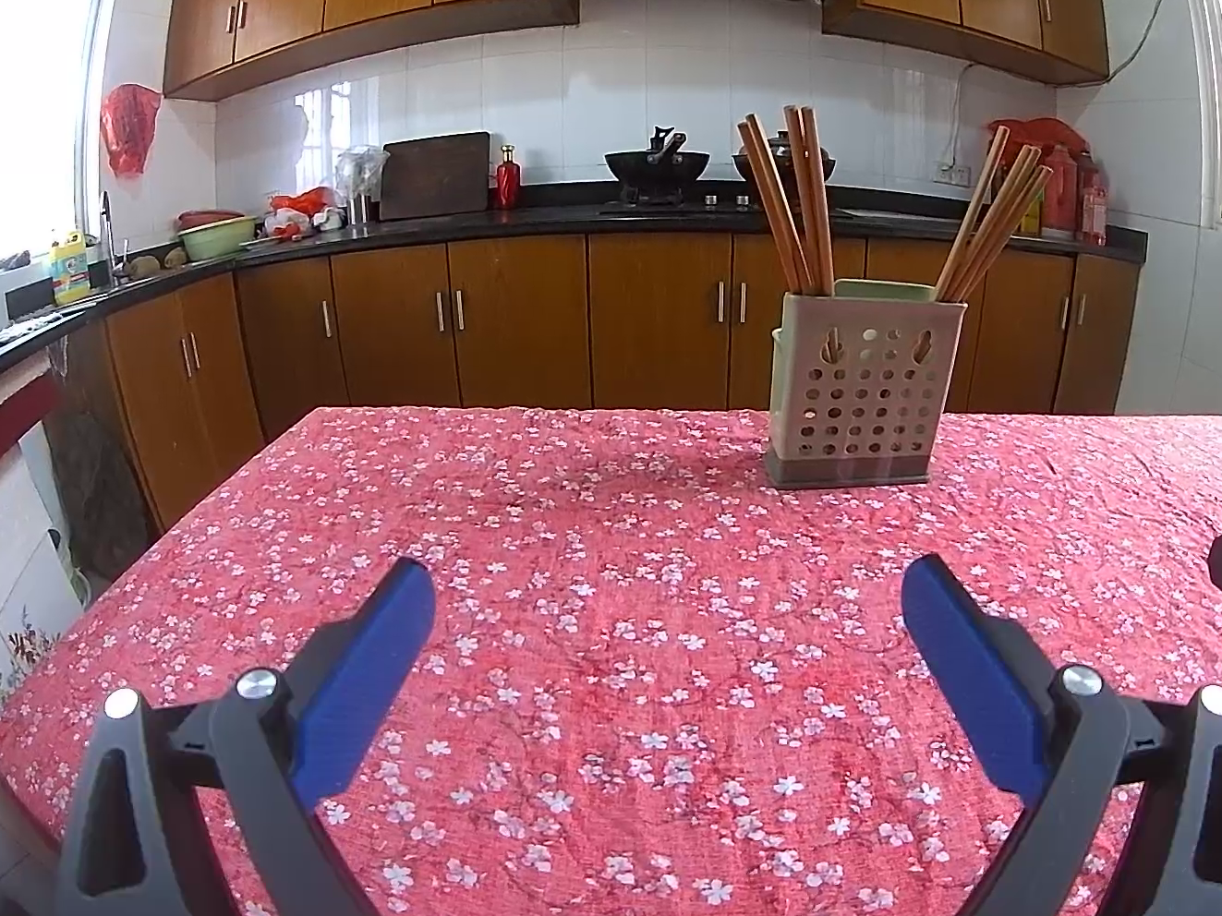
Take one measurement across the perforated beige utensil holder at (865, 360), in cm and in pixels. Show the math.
Physical span ≈ 15.5 cm
Edge pixels: (859, 484), (872, 281)
Span in pixels = √((872 - 859)² + (484 - 281)²) = 203 px
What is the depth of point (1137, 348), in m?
1.562
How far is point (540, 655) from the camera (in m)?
0.253
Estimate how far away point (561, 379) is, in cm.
155.3
